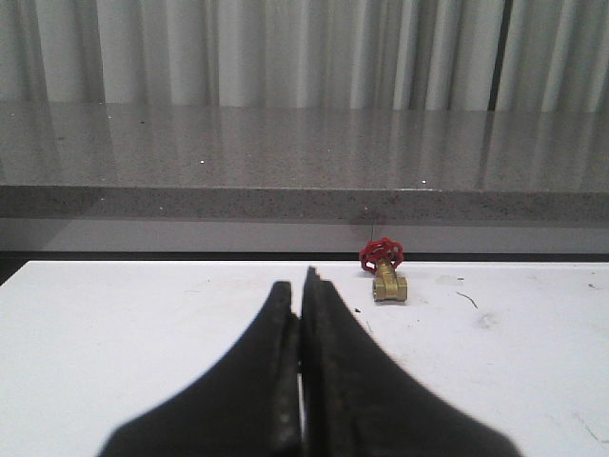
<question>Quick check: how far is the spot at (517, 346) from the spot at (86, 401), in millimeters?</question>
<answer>About 369 millimeters, straight-line.</answer>
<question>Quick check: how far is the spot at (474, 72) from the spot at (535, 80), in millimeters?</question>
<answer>About 162 millimeters, straight-line.</answer>
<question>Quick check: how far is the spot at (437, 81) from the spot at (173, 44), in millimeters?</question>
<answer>About 622 millimeters, straight-line.</answer>
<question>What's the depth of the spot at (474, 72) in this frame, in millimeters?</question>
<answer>Somewhere near 1128 millimeters.</answer>
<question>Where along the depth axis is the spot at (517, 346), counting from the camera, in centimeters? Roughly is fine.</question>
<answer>Around 43 centimeters.</answer>
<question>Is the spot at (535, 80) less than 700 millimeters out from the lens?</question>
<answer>no</answer>
